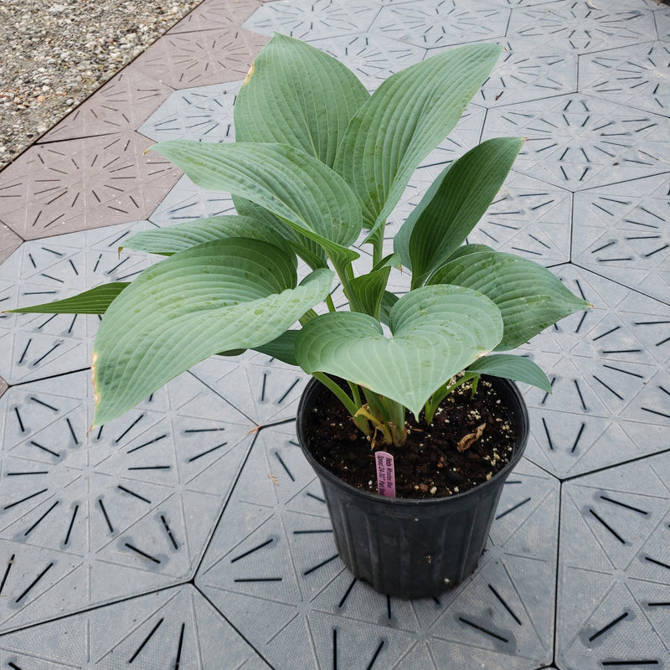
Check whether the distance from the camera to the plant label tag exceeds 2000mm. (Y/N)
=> N
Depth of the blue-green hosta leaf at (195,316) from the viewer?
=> about 772mm
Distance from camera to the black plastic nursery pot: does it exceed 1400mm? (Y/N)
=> N
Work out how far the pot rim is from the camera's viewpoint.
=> about 907mm
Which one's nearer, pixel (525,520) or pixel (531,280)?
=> pixel (531,280)
